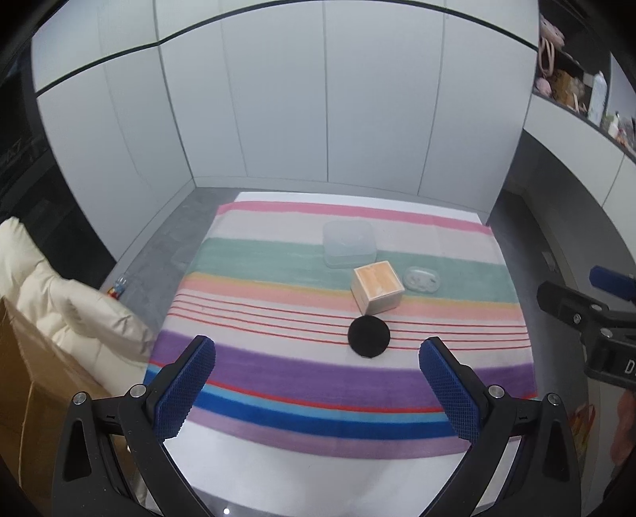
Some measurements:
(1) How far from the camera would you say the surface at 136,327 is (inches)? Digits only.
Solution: 11.0
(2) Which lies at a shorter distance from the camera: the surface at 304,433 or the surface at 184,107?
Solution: surface at 304,433
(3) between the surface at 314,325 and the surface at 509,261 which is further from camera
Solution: surface at 509,261
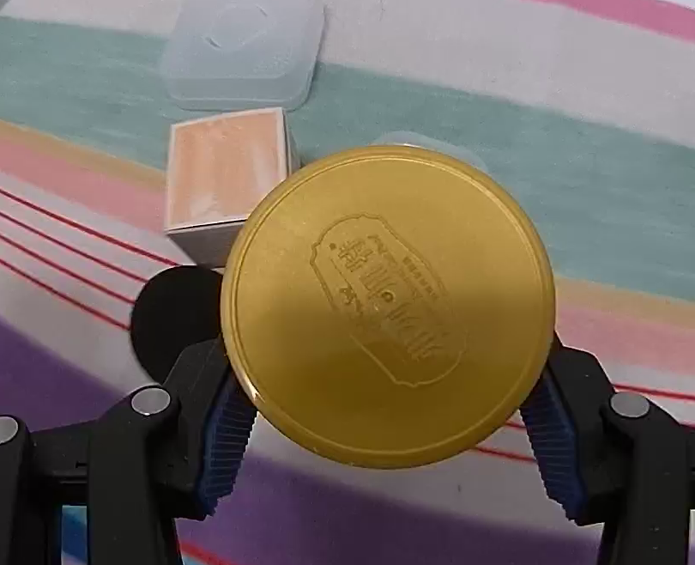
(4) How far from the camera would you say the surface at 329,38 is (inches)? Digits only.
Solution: 10.7
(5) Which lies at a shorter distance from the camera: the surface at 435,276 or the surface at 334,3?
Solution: surface at 435,276
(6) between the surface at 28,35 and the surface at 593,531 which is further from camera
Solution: surface at 28,35
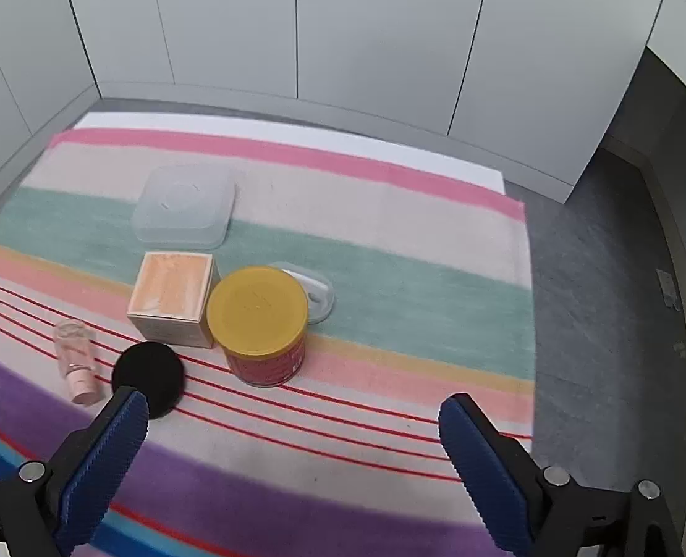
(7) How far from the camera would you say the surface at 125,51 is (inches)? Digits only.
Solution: 40.7
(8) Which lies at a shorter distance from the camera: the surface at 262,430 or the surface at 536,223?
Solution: surface at 262,430
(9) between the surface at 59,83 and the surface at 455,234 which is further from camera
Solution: surface at 59,83
